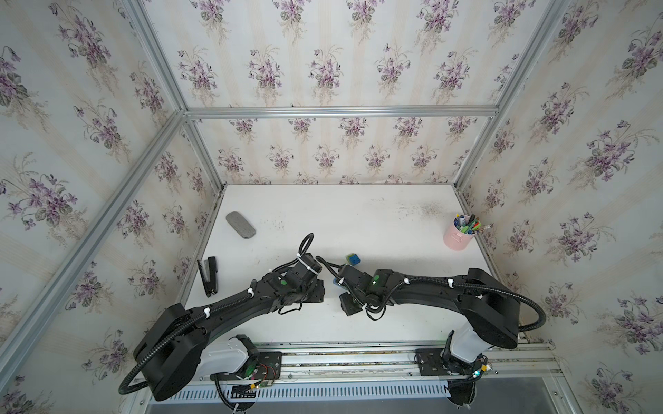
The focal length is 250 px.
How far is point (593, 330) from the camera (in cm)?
65.6
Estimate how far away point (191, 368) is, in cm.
43.1
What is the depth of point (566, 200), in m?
0.729
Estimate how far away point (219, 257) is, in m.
0.967
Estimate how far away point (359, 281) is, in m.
0.661
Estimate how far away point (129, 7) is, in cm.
69.5
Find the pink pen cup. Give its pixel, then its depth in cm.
(454, 238), 94.5 cm
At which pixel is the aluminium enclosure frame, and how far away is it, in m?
(63, 284), 0.504 m
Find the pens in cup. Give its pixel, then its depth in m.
(463, 223), 0.963 m
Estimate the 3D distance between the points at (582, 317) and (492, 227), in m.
0.413
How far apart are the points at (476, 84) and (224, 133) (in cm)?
98.3
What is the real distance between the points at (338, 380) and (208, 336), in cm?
45.7
